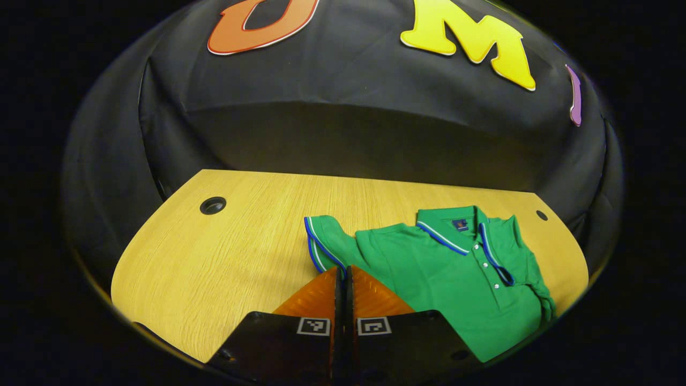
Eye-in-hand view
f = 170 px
Quick one: depth of the spot at (440, 244) (cm)? Roughly is fine.
Answer:
Maybe 21 cm.
Quick one: depth of the spot at (294, 305) (cm)? Roughly is fine.
Answer:
Maybe 7 cm.
Quick one: depth of the green knit shirt near (455, 284) (cm)? Roughly is fine.
Answer:
Maybe 15 cm.
Quick one: depth of the spot at (465, 238) (cm)? Roughly is fine.
Answer:
Maybe 21 cm.
Quick one: depth of the spot at (447, 230) (cm)? Roughly is fine.
Answer:
Maybe 23 cm.
Quick one: depth of the spot at (386, 229) (cm)? Roughly is fine.
Answer:
Maybe 24 cm.
How far is the green knit shirt near (455, 284) away from the spot at (391, 258) (cm)? Roughly is fine.
Answer:
It's about 10 cm.
